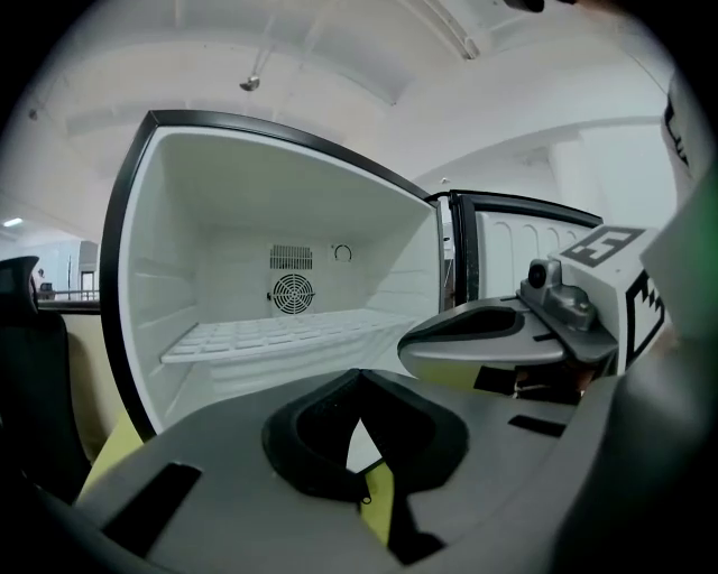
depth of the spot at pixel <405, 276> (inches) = 13
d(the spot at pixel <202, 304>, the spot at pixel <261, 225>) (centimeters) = 18
